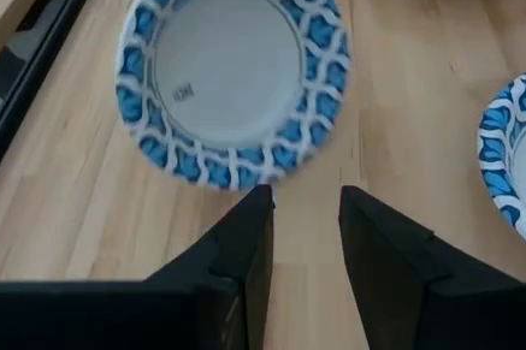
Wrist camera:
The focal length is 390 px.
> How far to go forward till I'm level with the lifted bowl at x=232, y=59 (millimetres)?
Still 189mm.
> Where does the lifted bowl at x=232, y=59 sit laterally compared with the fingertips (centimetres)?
That's 4.5cm to the left.
